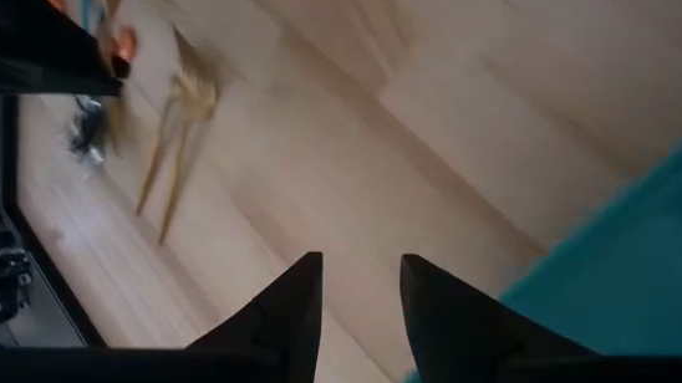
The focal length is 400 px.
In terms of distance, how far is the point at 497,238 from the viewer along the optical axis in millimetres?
205

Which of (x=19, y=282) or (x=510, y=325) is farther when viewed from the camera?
(x=19, y=282)

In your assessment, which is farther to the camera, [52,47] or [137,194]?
[137,194]

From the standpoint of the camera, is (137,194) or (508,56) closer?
(508,56)

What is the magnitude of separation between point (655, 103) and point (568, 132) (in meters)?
0.031

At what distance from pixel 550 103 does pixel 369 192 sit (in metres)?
0.106

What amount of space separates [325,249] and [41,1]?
0.659 ft

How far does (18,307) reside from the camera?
3521 mm

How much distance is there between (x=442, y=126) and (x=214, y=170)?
0.190 metres

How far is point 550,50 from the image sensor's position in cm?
17.5

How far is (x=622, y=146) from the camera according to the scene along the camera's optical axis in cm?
16.7

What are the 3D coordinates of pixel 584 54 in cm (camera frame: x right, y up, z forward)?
(10.0, 5.6, 16.8)

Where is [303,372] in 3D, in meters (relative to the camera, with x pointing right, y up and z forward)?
(-0.007, -0.032, 0.071)

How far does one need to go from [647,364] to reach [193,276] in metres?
0.385

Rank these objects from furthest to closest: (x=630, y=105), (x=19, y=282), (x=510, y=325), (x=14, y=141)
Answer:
(x=19, y=282) > (x=14, y=141) > (x=630, y=105) > (x=510, y=325)

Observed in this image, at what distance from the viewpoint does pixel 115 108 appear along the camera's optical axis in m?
0.386

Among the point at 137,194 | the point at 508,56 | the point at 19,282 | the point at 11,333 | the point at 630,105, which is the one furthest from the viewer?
the point at 11,333

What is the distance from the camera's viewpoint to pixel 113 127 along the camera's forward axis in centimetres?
39.6

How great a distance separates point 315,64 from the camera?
0.244 m

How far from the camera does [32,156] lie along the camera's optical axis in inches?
21.27

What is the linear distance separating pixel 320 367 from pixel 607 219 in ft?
0.724

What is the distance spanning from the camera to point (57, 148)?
0.486m

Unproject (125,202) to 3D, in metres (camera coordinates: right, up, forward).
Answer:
(-0.228, -0.011, 0.419)
